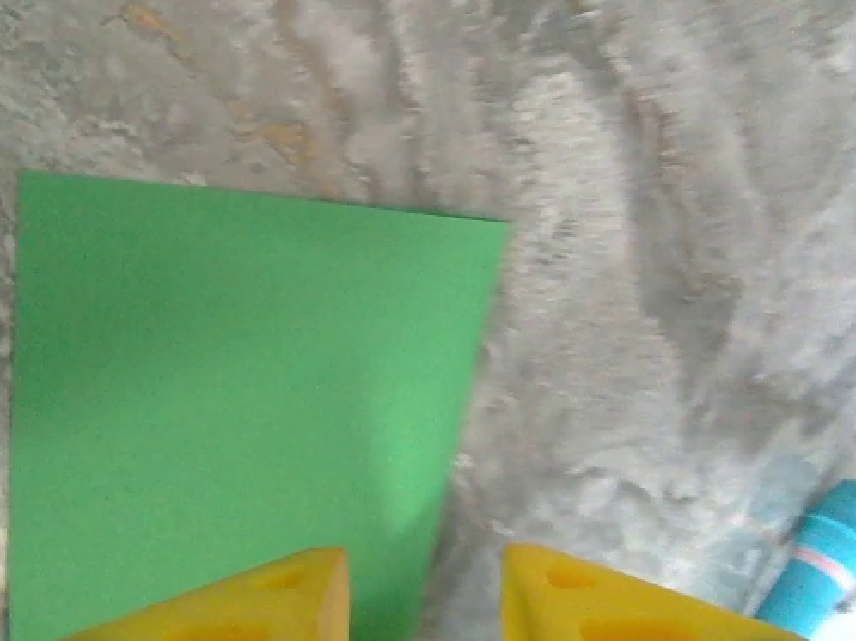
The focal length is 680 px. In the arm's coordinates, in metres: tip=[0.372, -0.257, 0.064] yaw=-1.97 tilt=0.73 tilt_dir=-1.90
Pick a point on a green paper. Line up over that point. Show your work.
Green paper: at (244, 366)
Where the gripper would land: (243, 436)
Error right in the image ≈ 0.002 m
Error up in the image ≈ 0.015 m
Image right, in the arm's axes = (cos(yaw), sin(yaw)) = (cos(-1.97), sin(-1.97)) = (-0.389, -0.921)
Image up, in the arm's axes = (-sin(yaw), cos(yaw)) = (0.921, -0.389)
Move = error right * image right + error up * image up = 0.002 * (-0.389, -0.921) + 0.015 * (0.921, -0.389) = (0.013, -0.008) m
New position = tip + move = (0.372, -0.257) + (0.013, -0.008) = (0.385, -0.265) m
Distance to move = sqrt(0.013^2 + (-0.008)^2) = 0.015 m
Lined up already (within 0.02 m)? 0.015 < 0.02, so yes
